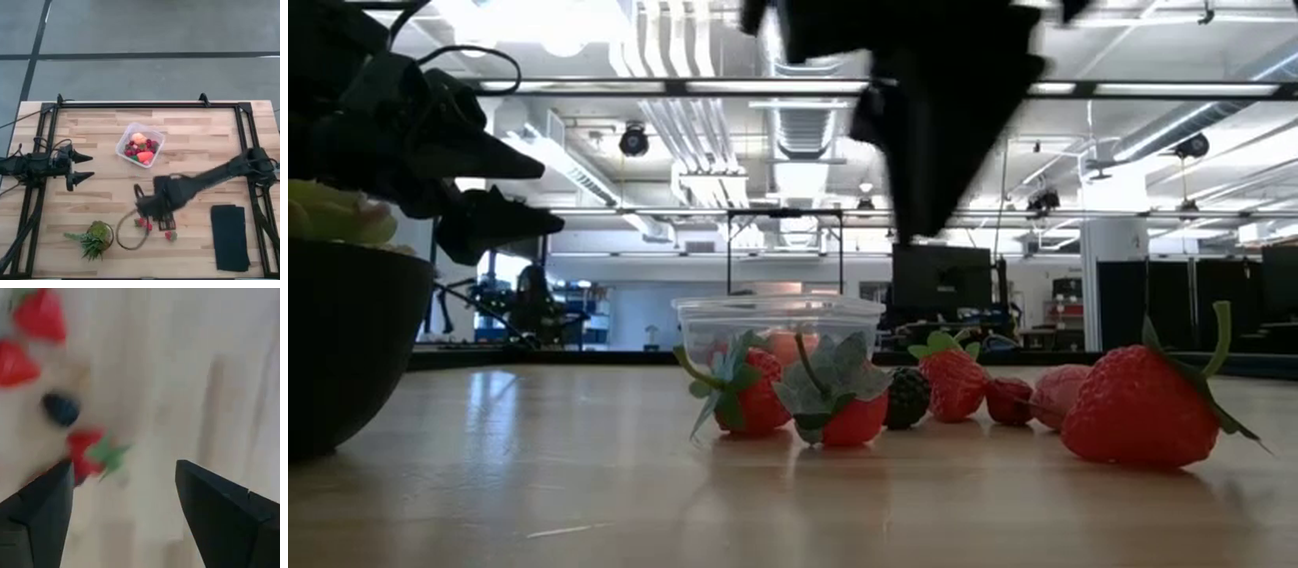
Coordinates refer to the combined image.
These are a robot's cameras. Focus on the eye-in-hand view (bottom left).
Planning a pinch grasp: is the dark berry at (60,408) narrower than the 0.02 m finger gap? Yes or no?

No

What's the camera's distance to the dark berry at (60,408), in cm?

18.4 cm

